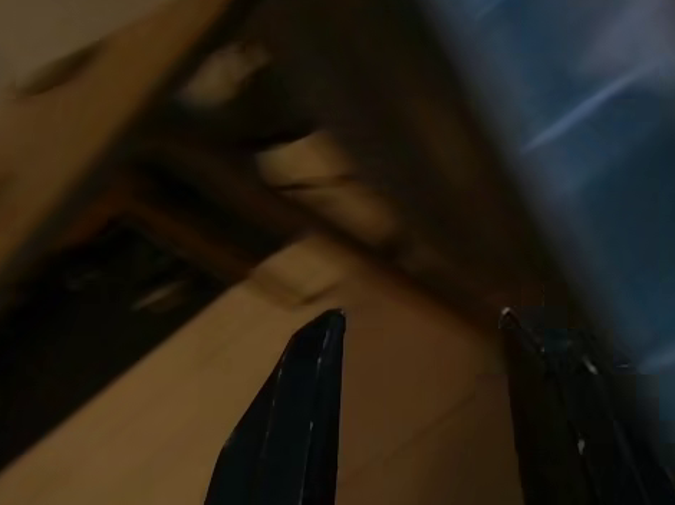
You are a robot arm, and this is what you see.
Operator: So which is further, point <275, 408> or point <180, 73>?
Robot: point <180, 73>
Operator: Range to point <246, 478> in millimeters? Digits only.
Robot: 70
Operator: Please tell me the depth of point <108, 38> as seen from the camera. [millimeters] Digits only.
Robot: 821
Operator: Is the separation between point <111, 161> and the camera under 800 mm? Yes or no?
Robot: Yes.
Operator: Along the viewing direction, how far away is point <310, 402> in millimeters? Digits only.
Robot: 79
Operator: Quick one: depth of point <196, 71> in millimeters? Digits only.
Robot: 457
Operator: distance point <111, 161> and point <196, 71>
[millimeters] Digits only.
Robot: 97
